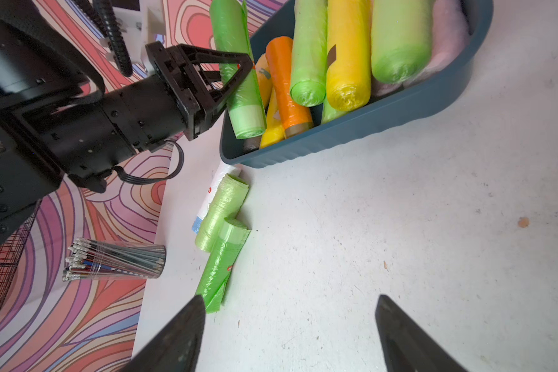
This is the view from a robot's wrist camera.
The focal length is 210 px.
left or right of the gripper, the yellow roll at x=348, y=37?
Right.
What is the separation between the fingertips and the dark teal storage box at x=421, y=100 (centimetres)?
About 19.0 centimetres.
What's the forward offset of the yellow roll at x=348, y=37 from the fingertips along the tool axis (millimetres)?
About 199 millimetres.
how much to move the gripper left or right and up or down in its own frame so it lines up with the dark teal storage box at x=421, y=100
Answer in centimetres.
11.5 centimetres right, 6.9 centimetres up.
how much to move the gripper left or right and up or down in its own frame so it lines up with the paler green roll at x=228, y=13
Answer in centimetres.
7.4 centimetres left, 14.7 centimetres up.
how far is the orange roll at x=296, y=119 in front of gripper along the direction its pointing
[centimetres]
About 23.8 centimetres.
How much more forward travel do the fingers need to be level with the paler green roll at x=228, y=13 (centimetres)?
About 24.0 centimetres.
